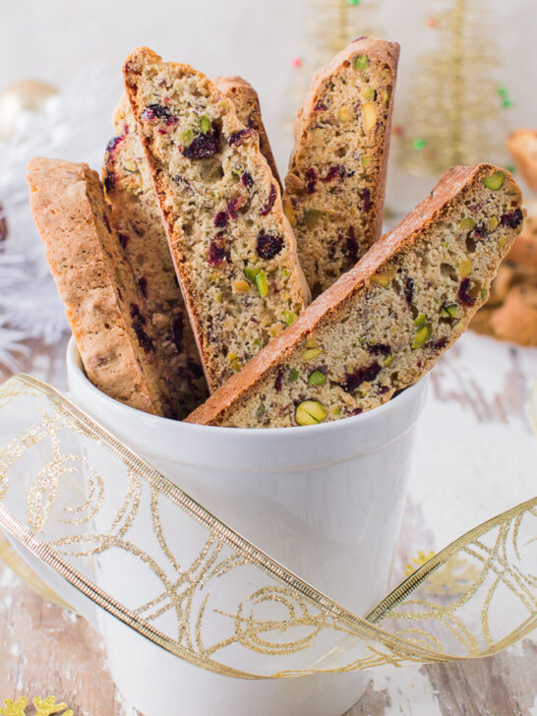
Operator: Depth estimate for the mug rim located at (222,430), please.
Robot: about 28.5 cm
